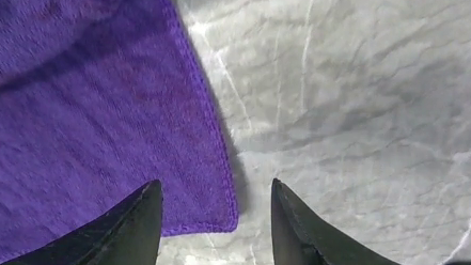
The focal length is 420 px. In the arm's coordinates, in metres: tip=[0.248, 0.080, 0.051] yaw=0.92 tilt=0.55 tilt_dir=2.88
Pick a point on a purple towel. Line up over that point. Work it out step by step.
Purple towel: pixel (44, 91)
Going straight down, the gripper lands at: (239, 147)
Gap right in the picture ≈ -0.094 m
Gap up in the picture ≈ 0.021 m
Picture right, in the arm's axes = (cos(yaw), sin(yaw)) = (cos(0.92), sin(0.92)) = (0.606, 0.796)
Picture up, in the arm's axes = (-sin(yaw), cos(yaw)) = (-0.796, 0.606)
Move = gap right × picture right + gap up × picture up = -0.094 × (0.606, 0.796) + 0.021 × (-0.796, 0.606) = (-0.074, -0.062) m
Target = tip + move = (0.248, 0.080) + (-0.074, -0.062) = (0.174, 0.018) m
Distance to move = √((-0.074)² + (-0.062)²) = 0.097 m
Lined up to begin with (within 0.02 m)? 0.097 ≥ 0.02, so no
